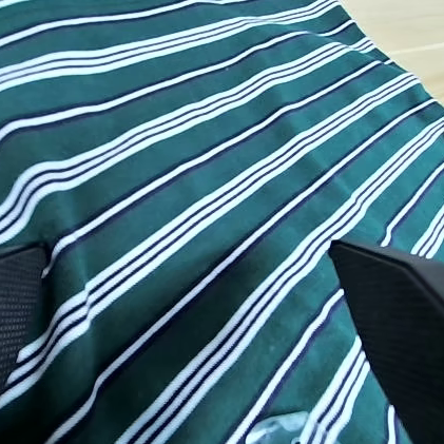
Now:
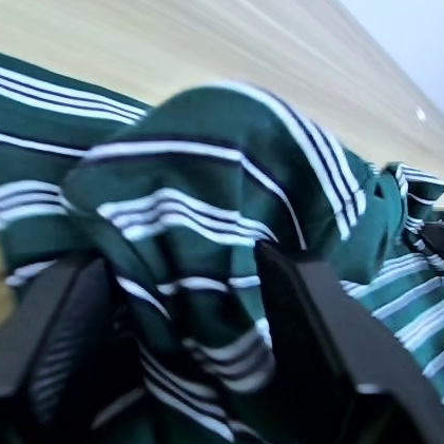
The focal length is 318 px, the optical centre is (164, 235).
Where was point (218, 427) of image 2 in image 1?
out of view
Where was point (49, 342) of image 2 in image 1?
on the gripper
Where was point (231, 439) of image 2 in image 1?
out of view
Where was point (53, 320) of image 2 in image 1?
on the gripper
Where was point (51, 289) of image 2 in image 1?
on the gripper
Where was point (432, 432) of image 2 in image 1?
on the gripper
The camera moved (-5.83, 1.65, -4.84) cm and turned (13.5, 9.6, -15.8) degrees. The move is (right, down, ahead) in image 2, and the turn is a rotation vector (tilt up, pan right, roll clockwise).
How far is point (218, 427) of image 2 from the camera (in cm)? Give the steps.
In image 1: out of view, so can't triangulate
Depth ≈ 9.0 cm
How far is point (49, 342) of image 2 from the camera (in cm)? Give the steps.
In image 1: it moves with the camera, so can't triangulate
Depth ≈ 6.1 cm
